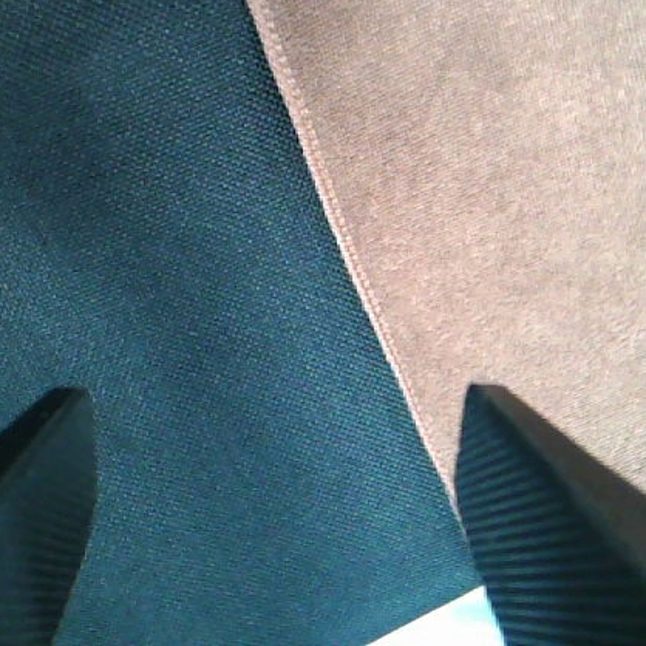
With a tolerance of 41mm, is the gripper pointed at the towel at (557, 136)? True or false? Answer: False.
What is the projected distance from the fingertips to the towel at (557, 136) along the approach direction in millimeters? Reply in plain English. Answer: The fingertips would draw level with the towel at (557, 136) after a forward move of 120mm.
